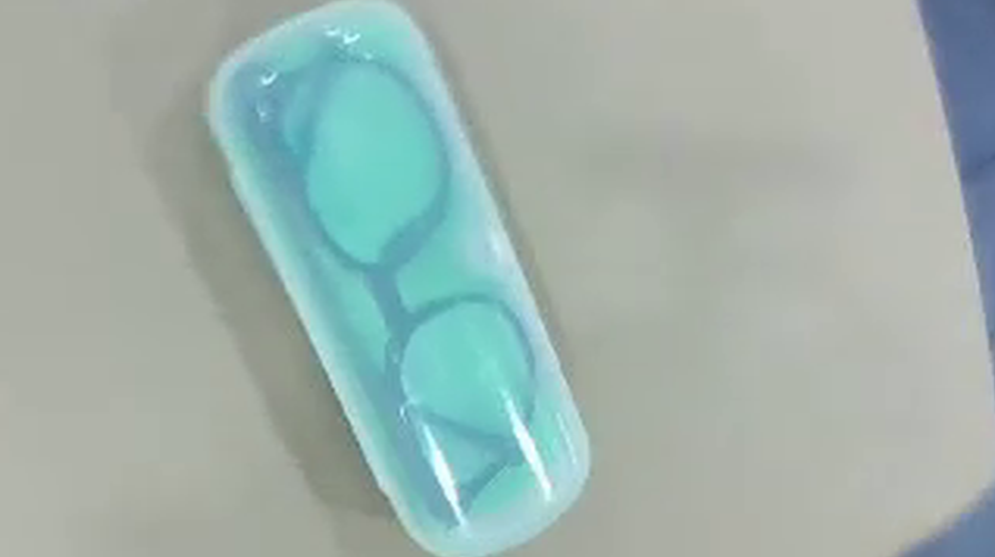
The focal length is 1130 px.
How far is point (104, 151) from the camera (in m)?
0.296
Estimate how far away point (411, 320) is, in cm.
30.4
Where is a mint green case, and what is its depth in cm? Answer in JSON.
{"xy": [336, 123], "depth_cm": 29.0}
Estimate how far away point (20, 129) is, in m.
0.289
